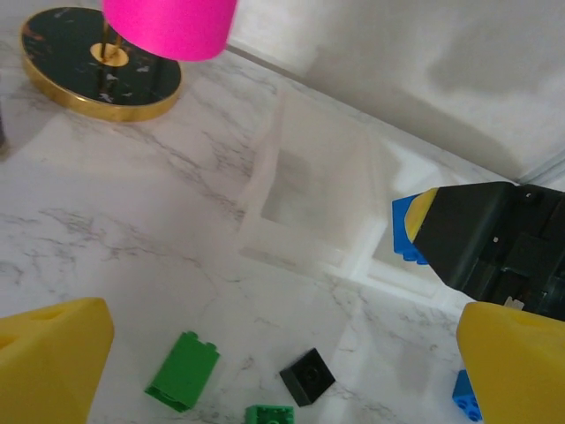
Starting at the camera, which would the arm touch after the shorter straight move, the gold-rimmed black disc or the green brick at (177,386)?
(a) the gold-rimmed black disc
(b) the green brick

b

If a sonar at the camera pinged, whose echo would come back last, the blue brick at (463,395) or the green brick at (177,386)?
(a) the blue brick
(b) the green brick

a

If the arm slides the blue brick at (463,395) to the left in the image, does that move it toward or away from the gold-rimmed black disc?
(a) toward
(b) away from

a

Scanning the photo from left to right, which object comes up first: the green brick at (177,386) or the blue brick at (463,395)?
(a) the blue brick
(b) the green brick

b

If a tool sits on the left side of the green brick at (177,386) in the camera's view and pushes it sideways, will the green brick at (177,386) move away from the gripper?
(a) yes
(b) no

b

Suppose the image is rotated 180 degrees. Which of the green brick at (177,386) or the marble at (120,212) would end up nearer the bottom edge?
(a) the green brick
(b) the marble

b

